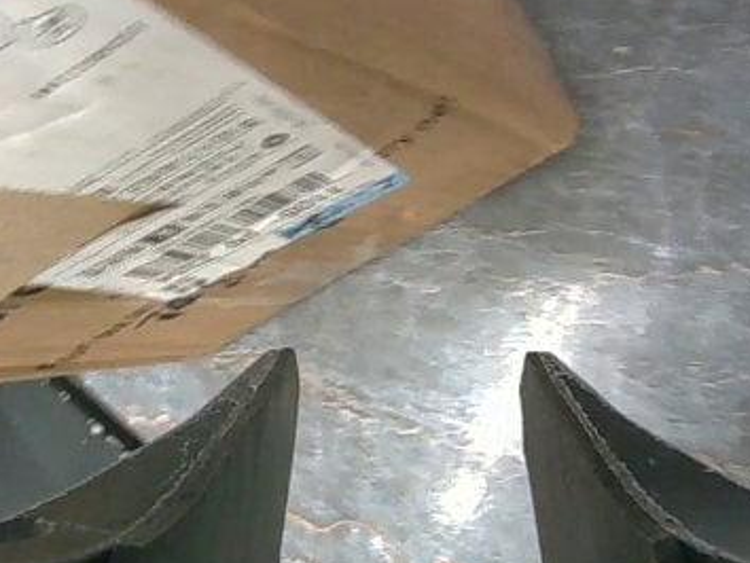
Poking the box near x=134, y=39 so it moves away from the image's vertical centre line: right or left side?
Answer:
Right.
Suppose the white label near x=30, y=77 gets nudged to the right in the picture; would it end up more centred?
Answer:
Yes.
